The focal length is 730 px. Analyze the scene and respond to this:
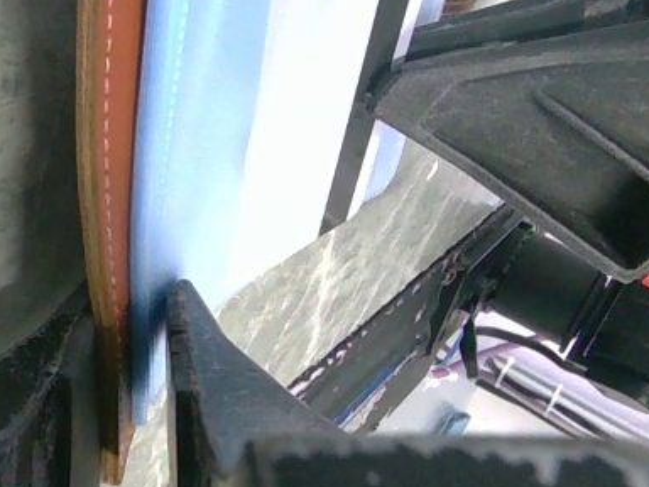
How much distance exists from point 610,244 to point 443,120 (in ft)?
0.183

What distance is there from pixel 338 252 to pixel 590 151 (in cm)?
10.5

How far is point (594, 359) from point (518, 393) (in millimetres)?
388

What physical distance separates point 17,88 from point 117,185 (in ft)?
0.071

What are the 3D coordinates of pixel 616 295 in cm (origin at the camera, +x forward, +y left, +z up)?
(50.0, -17.5, -3.1)

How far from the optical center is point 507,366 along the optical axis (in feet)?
2.841

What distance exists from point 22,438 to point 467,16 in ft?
0.505

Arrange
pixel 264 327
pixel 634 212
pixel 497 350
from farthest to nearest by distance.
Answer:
pixel 497 350 > pixel 264 327 > pixel 634 212

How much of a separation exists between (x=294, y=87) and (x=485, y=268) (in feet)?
1.189

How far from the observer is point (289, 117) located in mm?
160

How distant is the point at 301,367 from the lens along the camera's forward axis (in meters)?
0.303

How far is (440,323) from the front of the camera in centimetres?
47.4

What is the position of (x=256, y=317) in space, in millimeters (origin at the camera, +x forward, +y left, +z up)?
(234, 22, -23)

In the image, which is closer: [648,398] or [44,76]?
[44,76]

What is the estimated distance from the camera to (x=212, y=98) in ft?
0.426

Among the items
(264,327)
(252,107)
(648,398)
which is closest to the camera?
(252,107)

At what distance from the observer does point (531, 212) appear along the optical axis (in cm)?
19.3

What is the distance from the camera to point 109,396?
0.132m

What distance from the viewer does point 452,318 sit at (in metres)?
0.484

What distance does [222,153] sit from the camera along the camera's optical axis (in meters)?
0.143

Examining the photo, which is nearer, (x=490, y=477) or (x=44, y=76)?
(x=490, y=477)

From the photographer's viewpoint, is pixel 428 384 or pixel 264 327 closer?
pixel 264 327

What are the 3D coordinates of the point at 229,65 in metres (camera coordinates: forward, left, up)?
(0.131, 0.017, 0.032)
